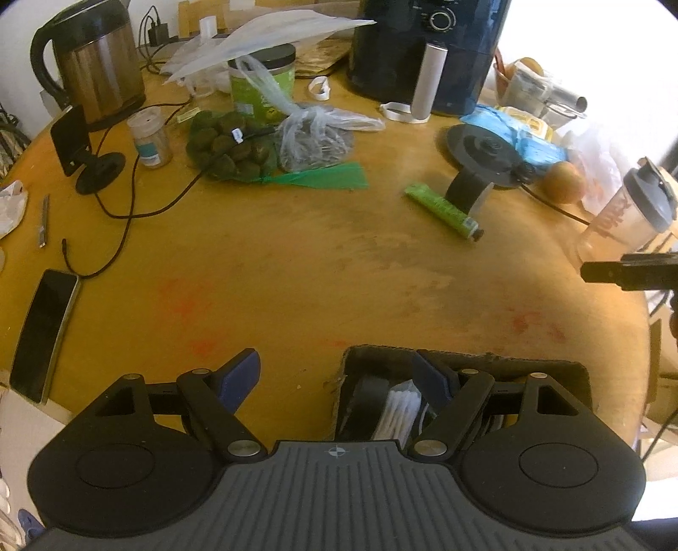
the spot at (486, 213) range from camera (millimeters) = 392
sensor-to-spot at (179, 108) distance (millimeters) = 432
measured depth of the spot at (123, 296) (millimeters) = 281
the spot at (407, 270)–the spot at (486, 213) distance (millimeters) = 165
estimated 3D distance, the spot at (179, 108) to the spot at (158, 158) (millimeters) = 150
